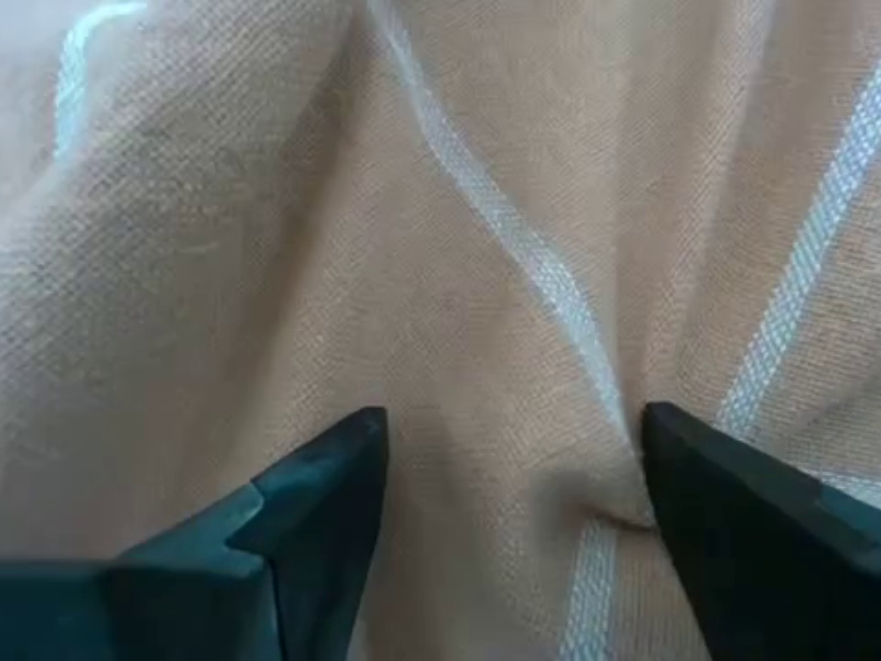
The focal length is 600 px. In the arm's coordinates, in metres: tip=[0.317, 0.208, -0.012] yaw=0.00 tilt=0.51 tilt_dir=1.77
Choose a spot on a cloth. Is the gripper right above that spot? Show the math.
Cloth: at (509, 219)
Going straight down, the gripper lands at: (528, 432)
Offset right in the image: about -0.003 m
Offset up in the image: about 0.040 m
Image right, in the arm's axes = (cos(yaw), sin(yaw)) = (cos(0.00), sin(0.00)) = (1.000, 0.000)
Image up, in the arm's axes = (-sin(yaw), cos(yaw)) = (0.000, 1.000)
Move = offset right * image right + offset up * image up = -0.003 * (1.000, 0.000) + 0.040 * (0.000, 1.000) = (-0.003, 0.040) m
New position = tip + move = (0.317, 0.208) + (-0.003, 0.040) = (0.314, 0.248) m
Distance to move = sqrt((-0.003)^2 + 0.040^2) = 0.040 m
Lined up (within 0.02 m)? 0.040 >= 0.02, so no
